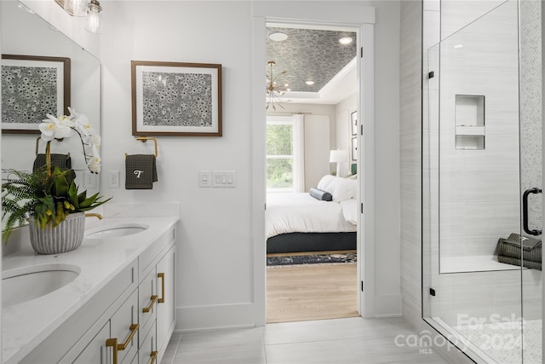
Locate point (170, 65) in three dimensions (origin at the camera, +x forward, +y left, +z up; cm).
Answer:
(234, 73, 83)

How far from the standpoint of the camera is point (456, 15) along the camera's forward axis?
211 cm

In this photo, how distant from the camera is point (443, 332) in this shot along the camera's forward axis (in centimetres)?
210

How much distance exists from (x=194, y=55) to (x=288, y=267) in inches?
95.2

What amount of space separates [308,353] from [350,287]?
1.16 meters

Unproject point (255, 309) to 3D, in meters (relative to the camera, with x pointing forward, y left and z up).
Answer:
(2.44, 0.12, -0.95)

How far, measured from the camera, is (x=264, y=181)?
2434 millimetres

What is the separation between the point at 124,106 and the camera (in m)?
2.33

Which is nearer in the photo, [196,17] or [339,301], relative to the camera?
[196,17]

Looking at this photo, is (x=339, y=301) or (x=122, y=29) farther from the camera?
(x=339, y=301)

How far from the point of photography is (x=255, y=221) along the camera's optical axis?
243 cm

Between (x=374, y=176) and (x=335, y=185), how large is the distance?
213cm

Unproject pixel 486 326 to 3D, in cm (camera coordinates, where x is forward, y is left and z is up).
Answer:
(183, -120, -81)

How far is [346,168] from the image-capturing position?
6.46m

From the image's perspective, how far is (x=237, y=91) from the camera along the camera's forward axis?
2.42m

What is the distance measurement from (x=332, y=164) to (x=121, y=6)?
5243 mm

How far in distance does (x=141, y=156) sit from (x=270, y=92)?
389 centimetres

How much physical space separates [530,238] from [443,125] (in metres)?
0.87

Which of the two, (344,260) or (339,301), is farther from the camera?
(344,260)

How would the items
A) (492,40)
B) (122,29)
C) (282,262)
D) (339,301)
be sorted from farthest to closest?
1. (282,262)
2. (339,301)
3. (122,29)
4. (492,40)

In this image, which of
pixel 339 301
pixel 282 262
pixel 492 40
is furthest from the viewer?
pixel 282 262

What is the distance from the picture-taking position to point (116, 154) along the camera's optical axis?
233 centimetres

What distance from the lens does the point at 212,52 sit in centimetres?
240
